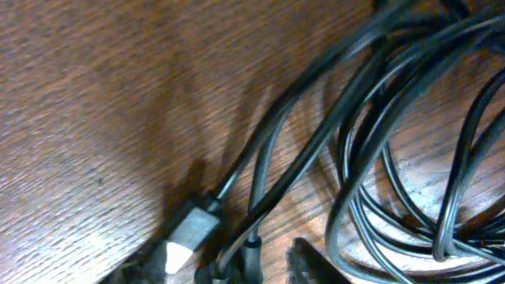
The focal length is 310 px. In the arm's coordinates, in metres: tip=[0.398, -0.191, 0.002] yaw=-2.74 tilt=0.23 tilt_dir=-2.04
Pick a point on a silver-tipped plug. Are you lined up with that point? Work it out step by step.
Silver-tipped plug: at (184, 238)
Going straight down, the gripper lands at: (230, 248)
Offset right in the picture ≈ -0.014 m
Offset up in the picture ≈ 0.003 m
Picture right, in the arm's axes = (cos(yaw), sin(yaw)) = (cos(-2.74), sin(-2.74)) = (-0.920, -0.391)
Picture up, in the arm's axes = (-sin(yaw), cos(yaw)) = (0.391, -0.920)
Move = offset right * picture right + offset up * picture up = -0.014 * (-0.920, -0.391) + 0.003 * (0.391, -0.920) = (0.014, 0.003) m
New position = tip + move = (0.398, -0.191) + (0.014, 0.003) = (0.412, -0.188) m
Distance to move = sqrt(0.014^2 + 0.003^2) = 0.014 m
Lined up (within 0.02 m)? 0.014 < 0.02, so yes
